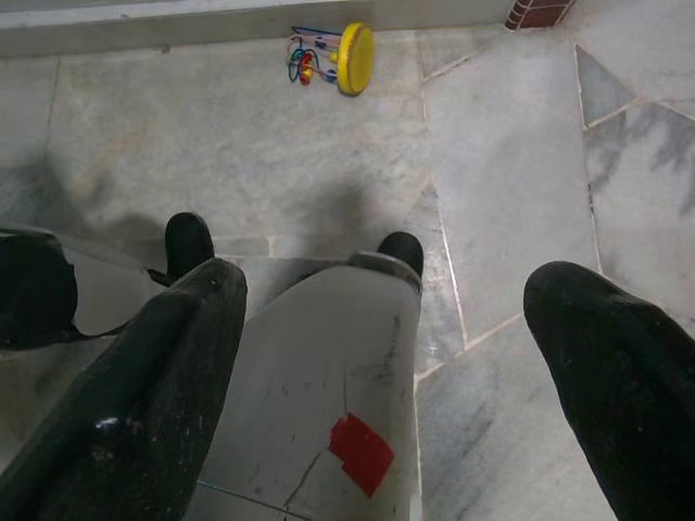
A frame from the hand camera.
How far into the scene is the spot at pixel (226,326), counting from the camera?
8.7 centimetres.
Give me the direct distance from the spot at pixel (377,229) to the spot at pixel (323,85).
22.0 centimetres.
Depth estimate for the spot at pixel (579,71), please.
59.0 centimetres.
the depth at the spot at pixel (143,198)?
66.8 centimetres.
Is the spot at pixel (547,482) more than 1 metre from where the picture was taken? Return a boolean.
False
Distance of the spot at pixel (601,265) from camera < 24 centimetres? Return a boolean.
False
